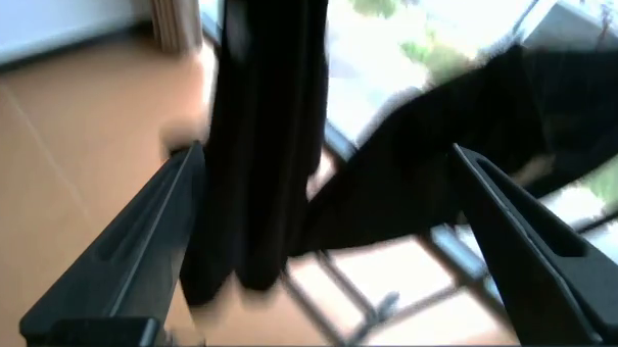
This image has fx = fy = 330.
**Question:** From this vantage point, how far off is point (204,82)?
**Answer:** 1515 millimeters

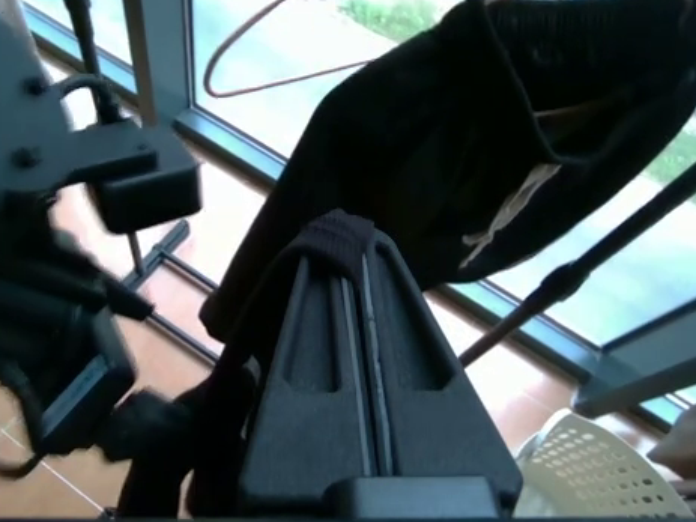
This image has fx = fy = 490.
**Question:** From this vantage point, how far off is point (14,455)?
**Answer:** 966 millimeters

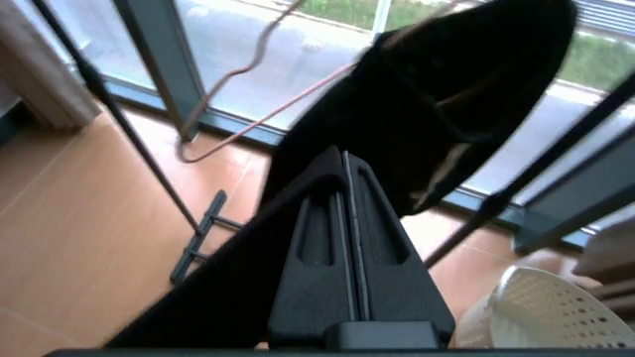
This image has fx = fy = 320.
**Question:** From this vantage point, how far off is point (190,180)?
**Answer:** 1278 millimeters

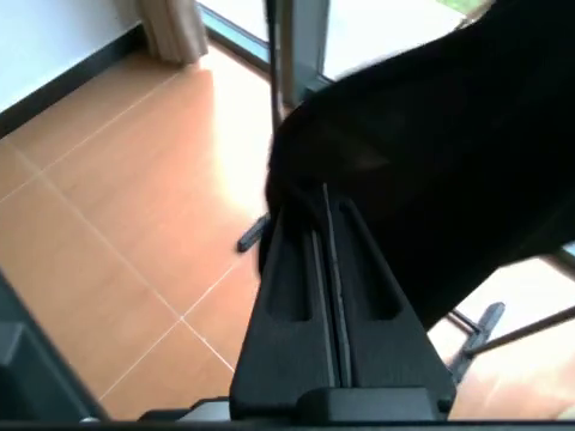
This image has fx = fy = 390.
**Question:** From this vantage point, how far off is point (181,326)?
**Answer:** 1133 millimeters

